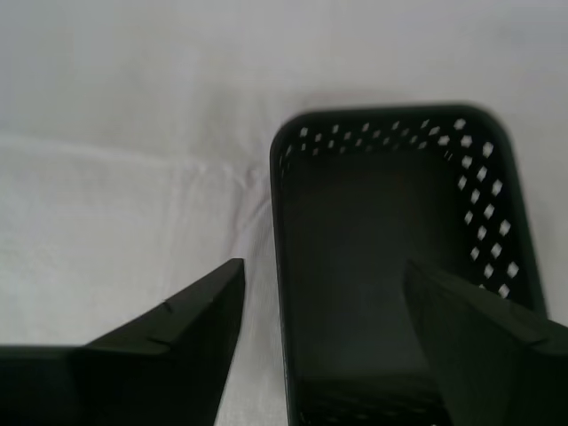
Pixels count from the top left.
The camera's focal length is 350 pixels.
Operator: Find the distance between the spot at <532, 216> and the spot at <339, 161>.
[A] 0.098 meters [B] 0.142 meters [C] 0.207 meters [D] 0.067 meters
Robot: B
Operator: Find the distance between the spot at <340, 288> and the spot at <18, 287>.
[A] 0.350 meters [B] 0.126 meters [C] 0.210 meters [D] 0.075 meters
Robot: C
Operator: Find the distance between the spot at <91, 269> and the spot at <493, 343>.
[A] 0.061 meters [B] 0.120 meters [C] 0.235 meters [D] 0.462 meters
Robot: C
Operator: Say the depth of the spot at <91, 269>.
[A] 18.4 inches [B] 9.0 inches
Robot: B
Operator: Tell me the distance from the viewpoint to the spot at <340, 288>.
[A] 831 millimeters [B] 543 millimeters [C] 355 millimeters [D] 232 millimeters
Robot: D
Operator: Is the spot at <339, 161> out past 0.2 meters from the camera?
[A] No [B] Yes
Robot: B
